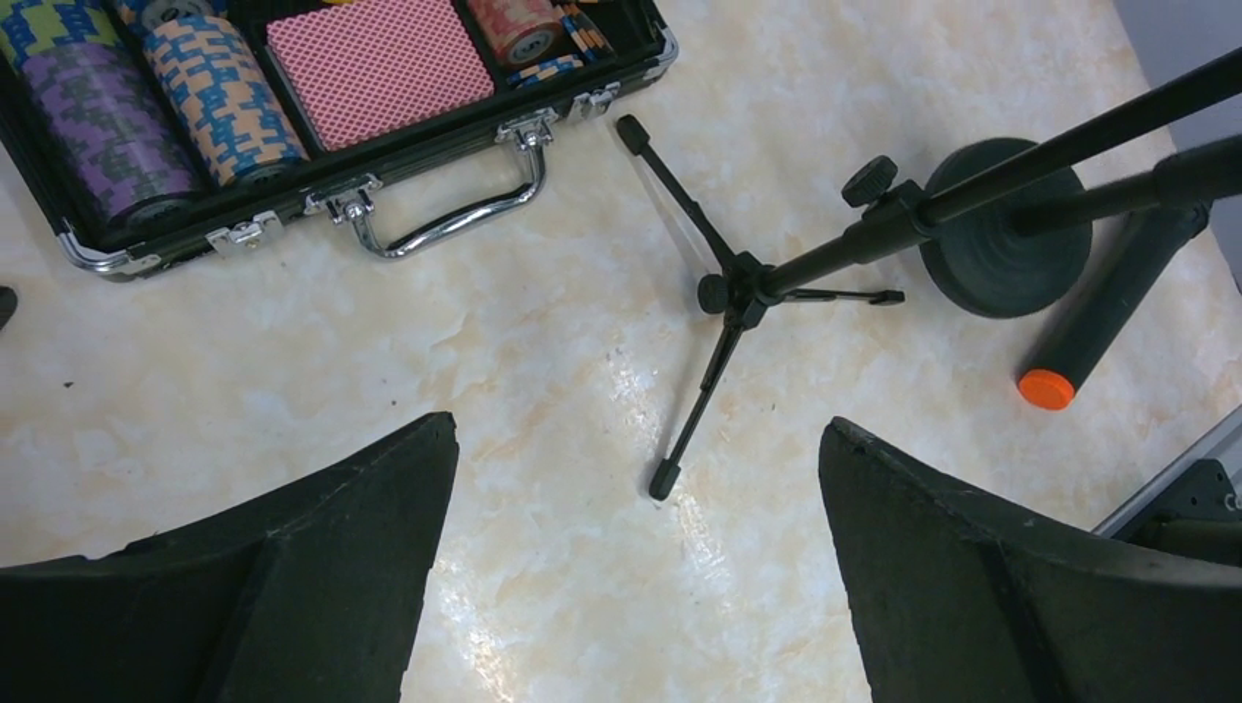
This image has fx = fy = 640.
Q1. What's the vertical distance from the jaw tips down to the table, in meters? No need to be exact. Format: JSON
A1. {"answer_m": 0.19}

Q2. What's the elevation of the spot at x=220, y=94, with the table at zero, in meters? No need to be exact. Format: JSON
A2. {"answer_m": 0.05}

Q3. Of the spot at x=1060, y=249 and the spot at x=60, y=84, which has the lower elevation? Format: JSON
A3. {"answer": "spot at x=60, y=84"}

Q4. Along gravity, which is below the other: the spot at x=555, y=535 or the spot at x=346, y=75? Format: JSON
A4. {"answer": "spot at x=555, y=535"}

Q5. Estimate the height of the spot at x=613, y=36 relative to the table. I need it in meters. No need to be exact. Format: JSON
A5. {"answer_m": 0.03}

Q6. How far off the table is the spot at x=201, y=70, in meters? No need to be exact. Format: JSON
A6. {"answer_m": 0.05}

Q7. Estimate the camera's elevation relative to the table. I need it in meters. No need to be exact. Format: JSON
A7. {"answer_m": 0.33}

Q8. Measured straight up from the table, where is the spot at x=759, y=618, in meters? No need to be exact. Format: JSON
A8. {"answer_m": 0.00}

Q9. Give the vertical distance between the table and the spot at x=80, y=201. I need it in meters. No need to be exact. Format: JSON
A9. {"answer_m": 0.04}

